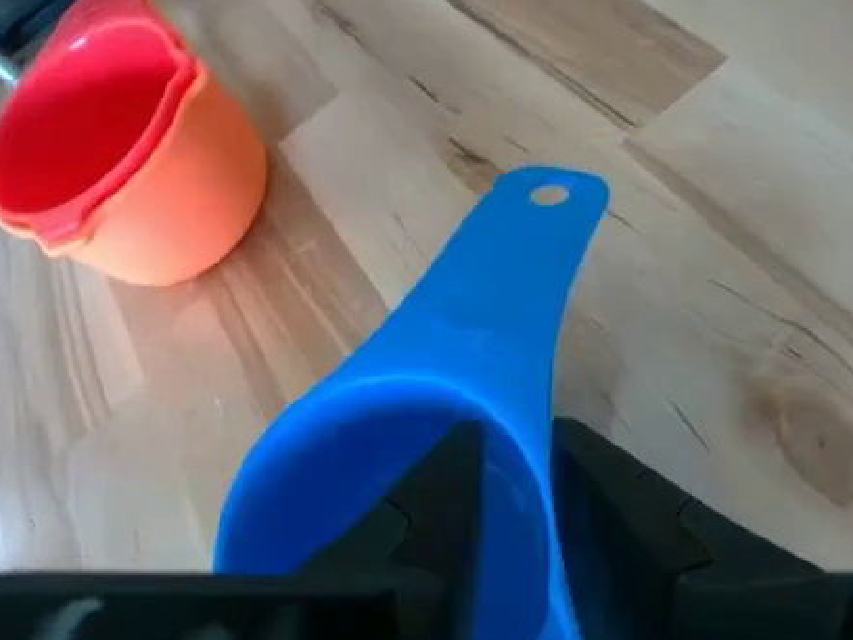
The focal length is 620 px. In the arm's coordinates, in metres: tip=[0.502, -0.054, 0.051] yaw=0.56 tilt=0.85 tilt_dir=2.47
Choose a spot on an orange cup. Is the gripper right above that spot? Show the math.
Orange cup: at (123, 161)
Where the gripper would land: (523, 448)
Gap right in the image ≈ -0.115 m
Gap up in the image ≈ 0.096 m
Image right, in the arm's axes = (cos(yaw), sin(yaw)) = (cos(0.56), sin(0.56)) = (0.847, 0.531)
Image up, in the arm's axes = (-sin(yaw), cos(yaw)) = (-0.531, 0.847)
Move = gap right × image right + gap up × image up = -0.115 × (0.847, 0.531) + 0.096 × (-0.531, 0.847) = (-0.148, 0.020) m
Target = tip + move = (0.502, -0.054) + (-0.148, 0.020) = (0.354, -0.034) m
Distance to move = √((-0.148)² + 0.020²) = 0.149 m
Lined up (within 0.02 m)? 0.149 ≥ 0.02, so no
